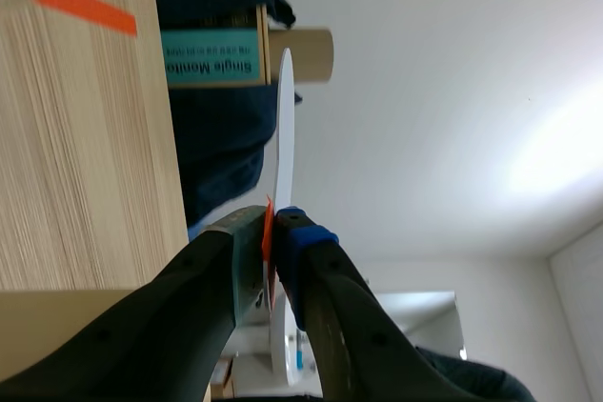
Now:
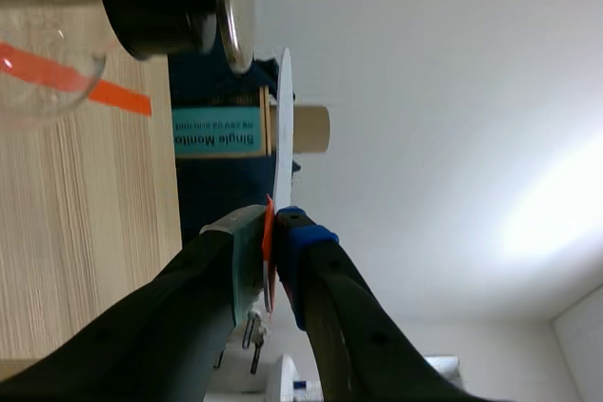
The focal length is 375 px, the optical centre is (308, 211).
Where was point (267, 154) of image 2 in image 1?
[266, 83]
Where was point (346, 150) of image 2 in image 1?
[350, 83]
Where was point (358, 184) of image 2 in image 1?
[362, 119]
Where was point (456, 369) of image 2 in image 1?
[453, 301]
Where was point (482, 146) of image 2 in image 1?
[494, 78]
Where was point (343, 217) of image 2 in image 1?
[346, 154]
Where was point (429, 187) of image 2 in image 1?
[435, 122]
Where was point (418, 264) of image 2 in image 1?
[420, 202]
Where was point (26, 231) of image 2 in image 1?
[3, 157]
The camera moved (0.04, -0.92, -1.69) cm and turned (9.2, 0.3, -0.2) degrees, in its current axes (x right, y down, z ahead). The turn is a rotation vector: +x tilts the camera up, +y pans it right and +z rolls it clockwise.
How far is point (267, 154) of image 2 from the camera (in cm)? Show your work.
Match in image 1: (266, 83)
Lens distortion: small
Without the rotation = (266, 83) rotated by (-9.2, -0.3, 0.2) degrees = (266, 147)
Shift in y = 147 − 154 = -7 px, too small to triangulate
Depth ≈ 56.1 cm
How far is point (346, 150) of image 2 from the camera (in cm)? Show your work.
Match in image 1: (350, 83)
Lens distortion: small
Without the rotation = (350, 83) rotated by (-9.2, -0.3, 0.2) degrees = (347, 147)
Shift in y = 147 − 150 = -3 px, too small to triangulate
Depth ≈ 125.7 cm
